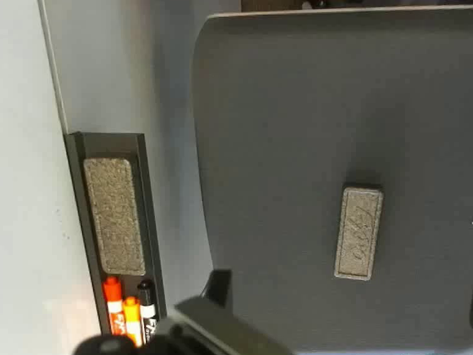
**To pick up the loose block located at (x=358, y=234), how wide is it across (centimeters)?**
5.1 centimetres

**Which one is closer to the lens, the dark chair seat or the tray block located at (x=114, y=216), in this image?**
the tray block

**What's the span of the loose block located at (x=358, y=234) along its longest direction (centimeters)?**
12.8 centimetres

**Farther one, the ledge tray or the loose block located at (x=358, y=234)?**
the loose block

